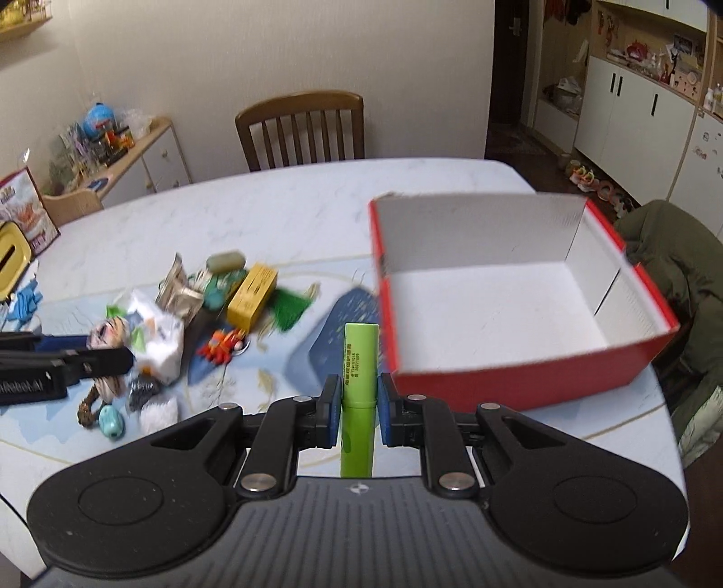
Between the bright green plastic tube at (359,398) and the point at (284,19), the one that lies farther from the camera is the point at (284,19).
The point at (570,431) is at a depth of 26cm.
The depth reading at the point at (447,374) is 21cm.
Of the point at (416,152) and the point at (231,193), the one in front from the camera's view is the point at (231,193).
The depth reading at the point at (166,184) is 102cm.
